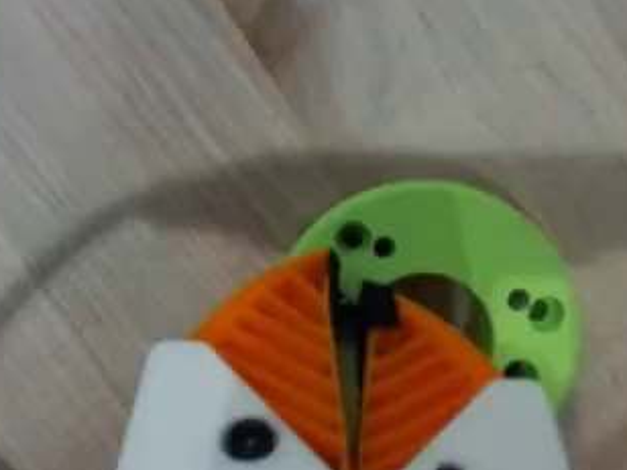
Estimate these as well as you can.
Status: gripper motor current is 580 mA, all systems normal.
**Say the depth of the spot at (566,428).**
0.224 m

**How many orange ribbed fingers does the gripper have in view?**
Two.

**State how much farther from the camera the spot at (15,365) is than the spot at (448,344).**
0.055 m

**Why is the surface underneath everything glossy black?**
It isn't; it's pale and wood-grained.

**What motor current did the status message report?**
The reported gripper motor current is 580 mA.

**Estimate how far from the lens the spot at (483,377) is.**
0.163 m

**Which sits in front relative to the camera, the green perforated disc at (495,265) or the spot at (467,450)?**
The spot at (467,450)

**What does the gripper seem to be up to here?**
It seems to be picking up or placing a round green piece with holes in it.

